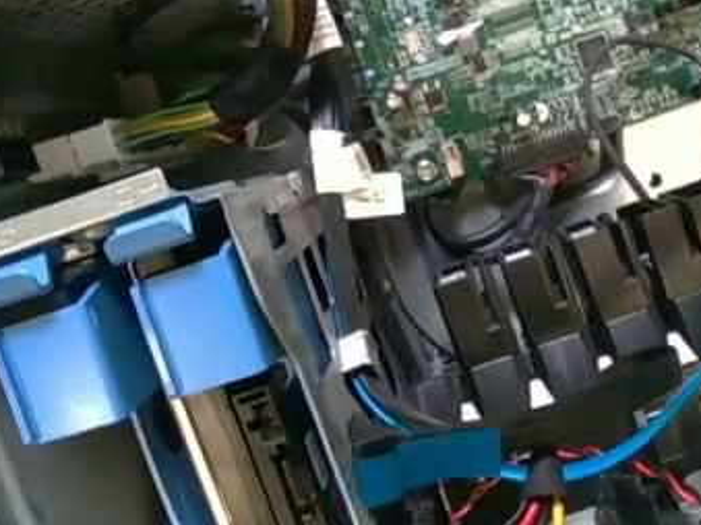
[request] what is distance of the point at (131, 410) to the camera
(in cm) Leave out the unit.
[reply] 18.6
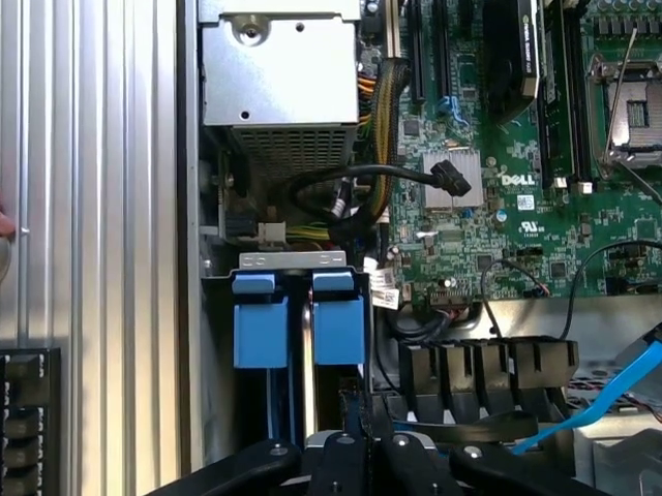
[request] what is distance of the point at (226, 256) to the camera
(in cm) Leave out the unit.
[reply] 18.8
